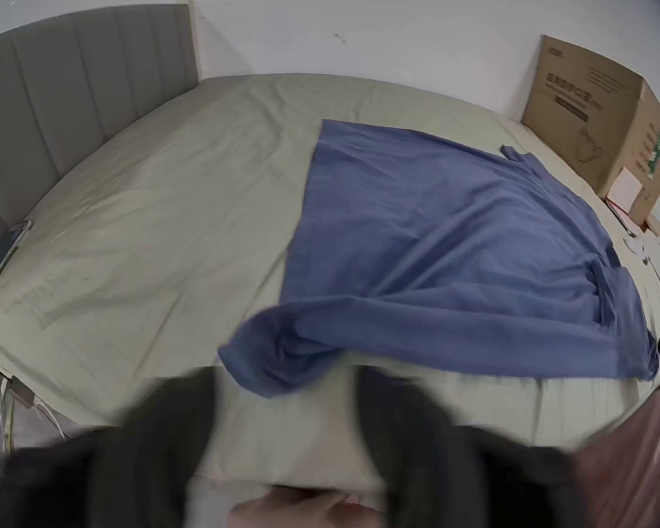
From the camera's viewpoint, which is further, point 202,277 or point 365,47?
point 365,47

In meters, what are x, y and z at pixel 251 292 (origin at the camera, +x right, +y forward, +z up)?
(-0.064, 0.208, -0.024)

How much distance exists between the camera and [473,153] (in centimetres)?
45.0

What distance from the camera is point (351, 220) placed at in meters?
0.272

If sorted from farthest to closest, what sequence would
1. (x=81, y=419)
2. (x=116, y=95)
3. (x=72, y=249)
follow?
(x=116, y=95) > (x=72, y=249) > (x=81, y=419)

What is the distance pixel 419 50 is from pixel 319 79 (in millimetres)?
445

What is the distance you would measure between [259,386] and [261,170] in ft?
0.909

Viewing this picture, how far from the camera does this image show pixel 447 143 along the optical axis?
1.494ft

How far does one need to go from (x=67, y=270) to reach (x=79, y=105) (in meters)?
0.427

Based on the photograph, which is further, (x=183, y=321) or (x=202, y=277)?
(x=202, y=277)

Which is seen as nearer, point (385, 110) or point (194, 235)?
point (194, 235)

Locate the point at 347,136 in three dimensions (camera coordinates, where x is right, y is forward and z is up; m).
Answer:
(0.035, 0.423, 0.220)

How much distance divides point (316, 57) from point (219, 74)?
41.0 centimetres

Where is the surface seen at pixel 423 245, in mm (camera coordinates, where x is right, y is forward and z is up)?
(94, 255, 19)

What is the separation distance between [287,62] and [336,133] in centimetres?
72.5

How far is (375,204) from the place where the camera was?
29.7 centimetres

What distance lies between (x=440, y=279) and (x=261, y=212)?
0.638 feet

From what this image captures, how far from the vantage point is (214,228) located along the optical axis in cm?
25.1

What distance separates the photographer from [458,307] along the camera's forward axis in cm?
20.4

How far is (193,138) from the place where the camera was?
393mm

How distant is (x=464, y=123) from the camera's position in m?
0.627

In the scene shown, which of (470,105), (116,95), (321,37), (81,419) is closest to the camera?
(81,419)

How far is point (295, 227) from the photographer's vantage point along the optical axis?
10.35 inches
